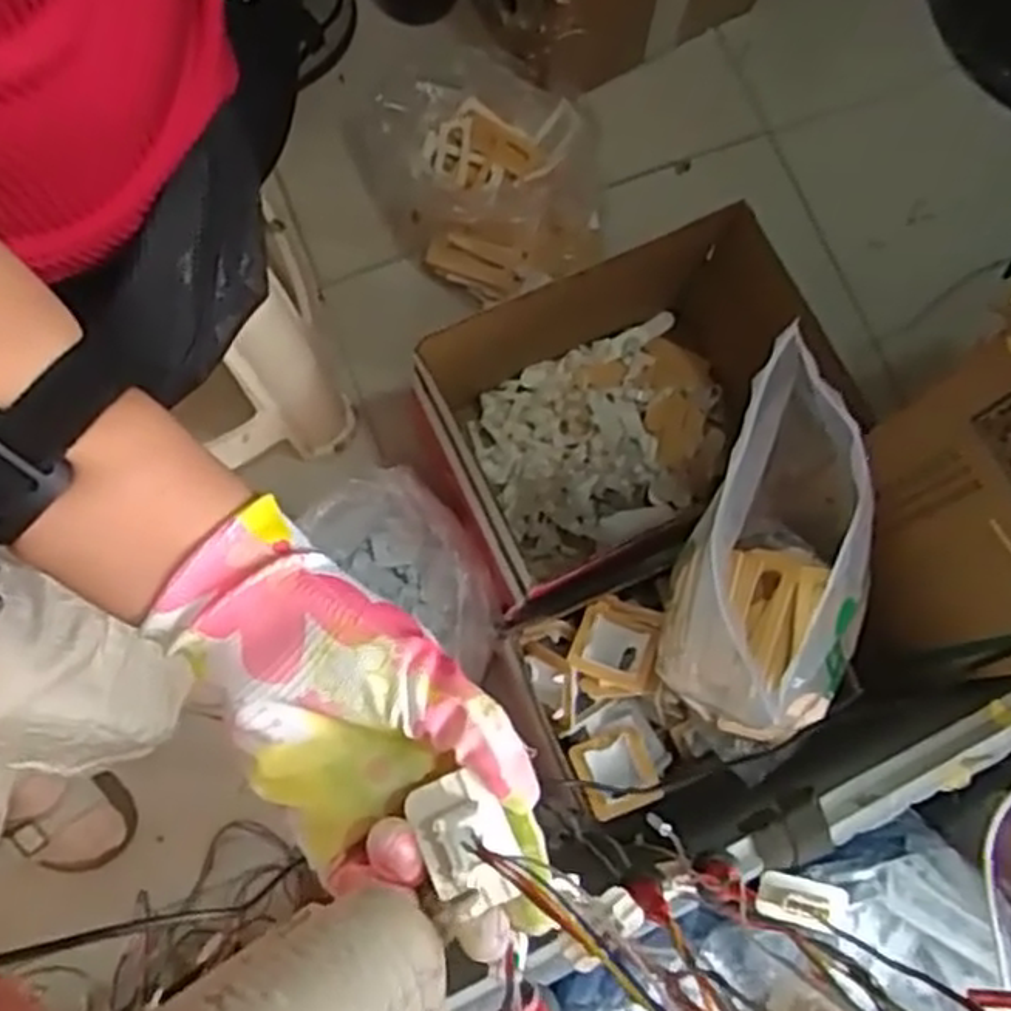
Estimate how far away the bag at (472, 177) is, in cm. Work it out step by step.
Endpoints: (420, 63), (514, 295)
Actual span ≈ 30.4 cm
Span in the image = √((514 - 420)² + (295 - 63)²) = 250 px
Focal length ≈ 960 px
Distance from the camera = focal length · actual span / span in the image = 960 · 30.4 / 250 = 116.7 cm
